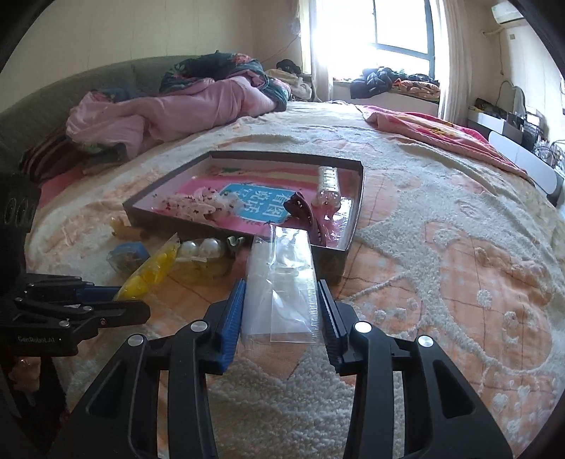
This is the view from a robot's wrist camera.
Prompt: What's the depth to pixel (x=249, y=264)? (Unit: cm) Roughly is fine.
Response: About 13 centimeters from the camera.

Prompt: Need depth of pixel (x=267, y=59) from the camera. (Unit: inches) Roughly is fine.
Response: Looks like 86 inches.

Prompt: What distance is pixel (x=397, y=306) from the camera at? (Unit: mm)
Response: 152 millimeters, roughly.

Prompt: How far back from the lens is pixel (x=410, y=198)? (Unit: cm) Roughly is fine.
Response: Looks like 29 centimeters.

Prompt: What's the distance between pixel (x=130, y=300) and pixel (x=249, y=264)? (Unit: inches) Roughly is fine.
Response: Just about 4 inches.

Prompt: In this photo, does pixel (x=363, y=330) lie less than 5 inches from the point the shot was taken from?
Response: Yep

